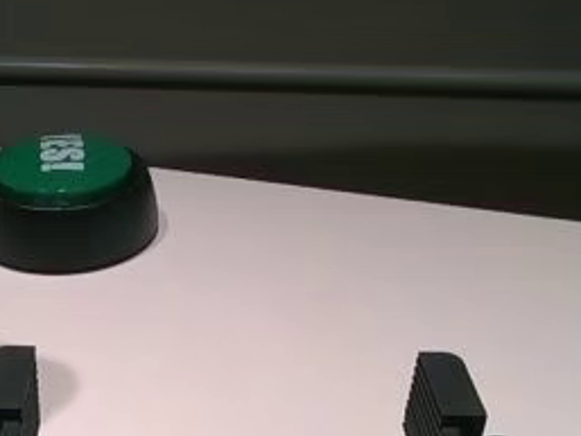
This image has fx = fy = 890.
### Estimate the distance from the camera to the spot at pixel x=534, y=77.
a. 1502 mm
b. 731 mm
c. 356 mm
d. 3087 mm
b

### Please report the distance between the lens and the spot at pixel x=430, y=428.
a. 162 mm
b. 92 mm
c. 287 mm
a

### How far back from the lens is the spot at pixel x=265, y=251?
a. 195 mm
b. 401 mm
b

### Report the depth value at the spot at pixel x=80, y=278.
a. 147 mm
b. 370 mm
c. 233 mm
b

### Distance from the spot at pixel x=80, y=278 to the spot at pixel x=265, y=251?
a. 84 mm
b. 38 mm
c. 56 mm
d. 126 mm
a

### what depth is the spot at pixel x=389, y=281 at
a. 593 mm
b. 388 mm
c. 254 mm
b

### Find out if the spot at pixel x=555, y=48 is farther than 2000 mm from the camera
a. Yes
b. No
b

